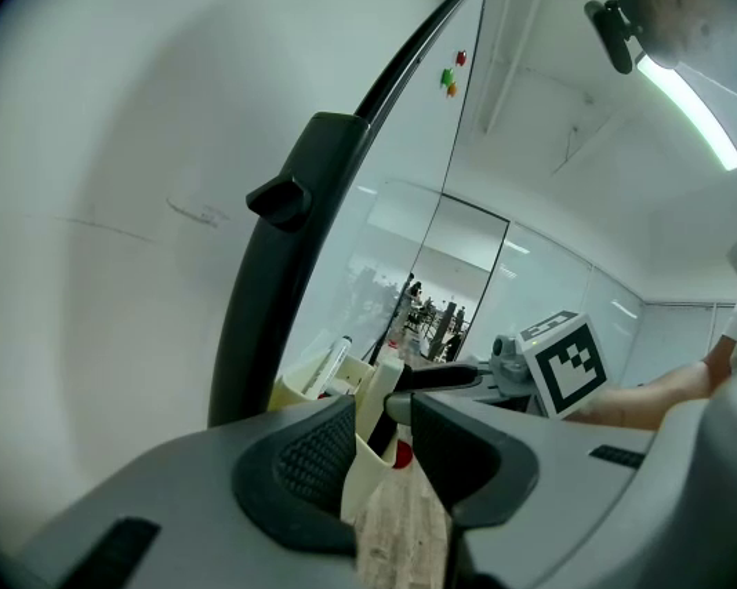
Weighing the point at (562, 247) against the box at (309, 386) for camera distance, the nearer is the box at (309, 386).
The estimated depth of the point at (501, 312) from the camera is 1.96 meters.
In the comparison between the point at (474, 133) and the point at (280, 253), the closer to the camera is the point at (280, 253).
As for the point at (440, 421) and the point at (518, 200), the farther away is the point at (518, 200).
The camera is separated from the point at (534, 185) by 1.86 meters.
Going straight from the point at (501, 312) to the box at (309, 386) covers 2.30 meters.
